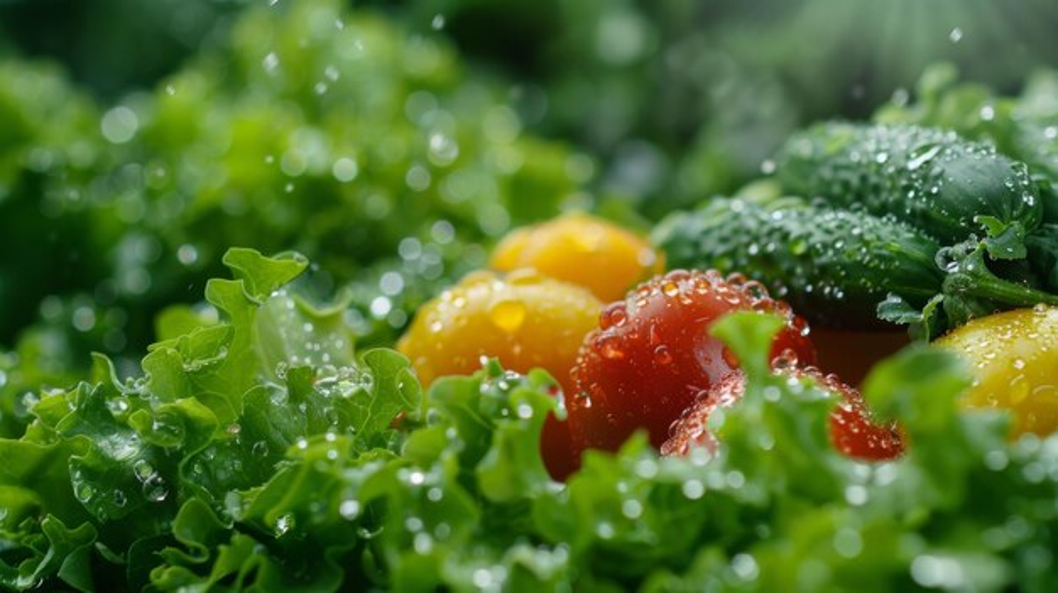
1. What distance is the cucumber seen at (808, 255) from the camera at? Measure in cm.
approx. 49.0 cm
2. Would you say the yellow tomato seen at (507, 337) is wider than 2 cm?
yep
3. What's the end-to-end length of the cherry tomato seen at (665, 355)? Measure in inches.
approx. 2.1 in
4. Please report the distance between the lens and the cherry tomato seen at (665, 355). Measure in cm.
approx. 45.3 cm
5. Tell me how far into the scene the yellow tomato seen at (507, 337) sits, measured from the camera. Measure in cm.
approx. 49.3 cm
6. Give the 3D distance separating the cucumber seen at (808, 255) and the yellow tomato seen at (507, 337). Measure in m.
approx. 0.077 m
